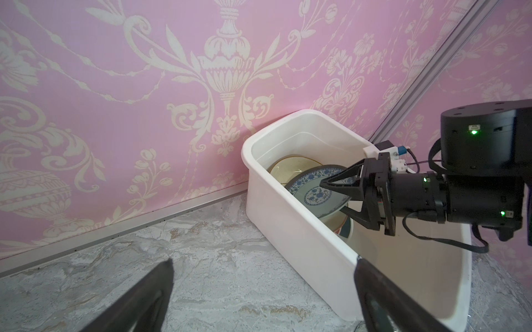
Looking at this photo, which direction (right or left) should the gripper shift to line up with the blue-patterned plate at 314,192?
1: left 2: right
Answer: 2
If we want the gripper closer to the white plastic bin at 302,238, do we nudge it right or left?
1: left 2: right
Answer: 2
